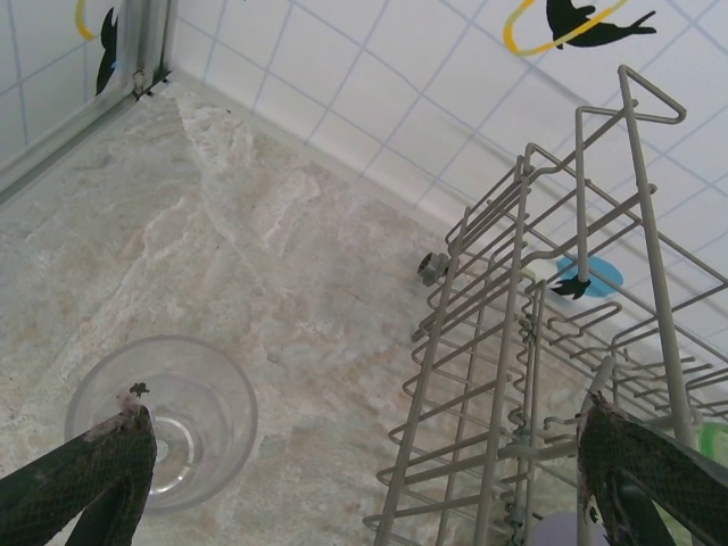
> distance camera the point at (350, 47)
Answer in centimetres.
~42.9 cm
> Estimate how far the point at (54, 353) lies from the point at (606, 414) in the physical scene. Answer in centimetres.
~31.3 cm
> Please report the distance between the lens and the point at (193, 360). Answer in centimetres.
~25.2 cm
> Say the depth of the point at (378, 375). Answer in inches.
~14.9 in
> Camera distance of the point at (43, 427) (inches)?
~10.2 in
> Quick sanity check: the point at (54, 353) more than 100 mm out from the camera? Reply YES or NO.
YES
